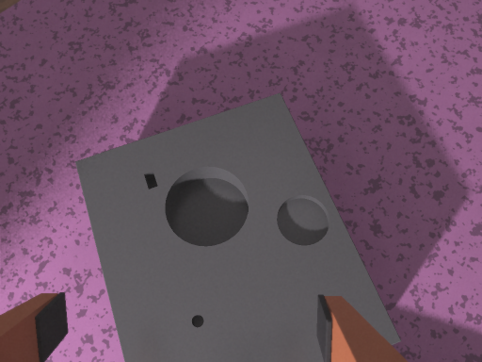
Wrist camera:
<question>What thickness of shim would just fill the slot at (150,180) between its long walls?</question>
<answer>~6mm</answer>
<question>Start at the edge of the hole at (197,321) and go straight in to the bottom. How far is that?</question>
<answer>~9mm</answer>
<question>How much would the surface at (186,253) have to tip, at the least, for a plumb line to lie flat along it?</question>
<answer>~90 degrees</answer>
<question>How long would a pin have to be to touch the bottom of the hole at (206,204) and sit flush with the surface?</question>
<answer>~20mm</answer>
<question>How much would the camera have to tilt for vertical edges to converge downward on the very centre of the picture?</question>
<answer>~22 degrees</answer>
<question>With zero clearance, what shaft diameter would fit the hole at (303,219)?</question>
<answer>~33mm</answer>
